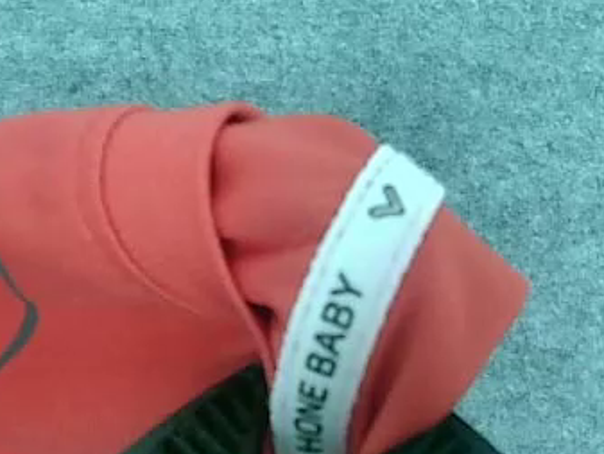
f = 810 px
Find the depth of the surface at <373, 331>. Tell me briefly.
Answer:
Maybe 10.4 cm.
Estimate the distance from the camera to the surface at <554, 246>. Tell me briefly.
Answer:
Somewhere near 28.3 cm.
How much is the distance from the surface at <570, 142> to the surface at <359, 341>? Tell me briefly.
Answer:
Around 22.0 cm.
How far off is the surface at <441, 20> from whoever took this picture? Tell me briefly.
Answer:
It's 30.5 cm away.
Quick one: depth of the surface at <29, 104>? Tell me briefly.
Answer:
It's 26.3 cm away.
